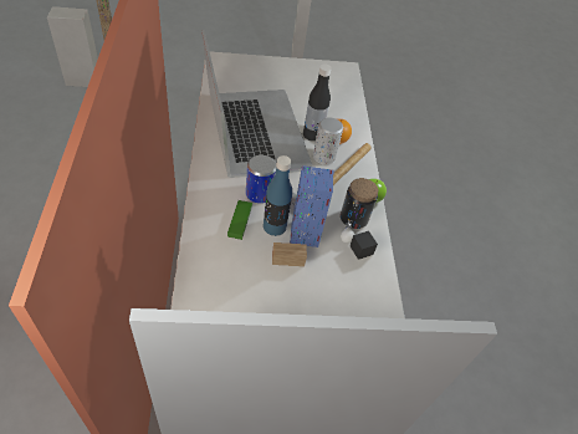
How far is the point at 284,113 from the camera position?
5.094ft

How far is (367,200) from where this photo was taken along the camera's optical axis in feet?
4.02

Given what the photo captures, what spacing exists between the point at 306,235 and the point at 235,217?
18.5 cm

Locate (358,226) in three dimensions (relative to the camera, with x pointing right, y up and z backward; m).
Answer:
(0.176, -0.025, -1.298)

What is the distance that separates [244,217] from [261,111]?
0.42 metres

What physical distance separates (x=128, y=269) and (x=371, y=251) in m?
0.64

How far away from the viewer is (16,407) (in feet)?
5.92

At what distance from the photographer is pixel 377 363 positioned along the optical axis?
85.2cm

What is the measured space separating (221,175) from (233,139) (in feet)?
0.44

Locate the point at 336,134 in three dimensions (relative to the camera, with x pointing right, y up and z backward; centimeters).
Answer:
(12.5, 21.7, -136.0)

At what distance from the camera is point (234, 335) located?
0.76 m

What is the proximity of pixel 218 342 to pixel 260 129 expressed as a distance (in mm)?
844

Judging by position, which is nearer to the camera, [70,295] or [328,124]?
[70,295]

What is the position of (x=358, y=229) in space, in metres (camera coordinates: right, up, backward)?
(0.178, -0.032, -1.310)

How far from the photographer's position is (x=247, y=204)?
1.30 m

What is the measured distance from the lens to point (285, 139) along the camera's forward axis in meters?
1.48

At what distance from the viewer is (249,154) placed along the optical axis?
4.666 ft

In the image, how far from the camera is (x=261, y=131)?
1490mm

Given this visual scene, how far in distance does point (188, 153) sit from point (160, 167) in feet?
3.01
